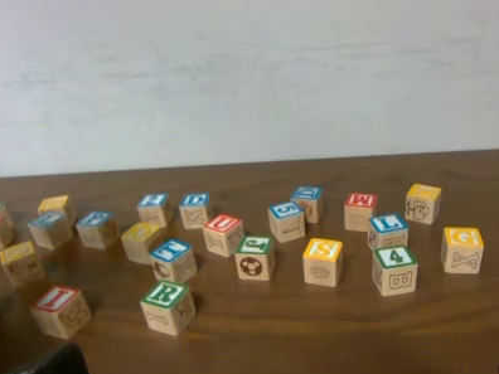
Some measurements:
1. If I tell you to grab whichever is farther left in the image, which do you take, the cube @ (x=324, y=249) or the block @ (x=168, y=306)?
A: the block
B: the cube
A: the block
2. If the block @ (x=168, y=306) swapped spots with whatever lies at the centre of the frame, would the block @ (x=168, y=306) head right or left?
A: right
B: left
A: right
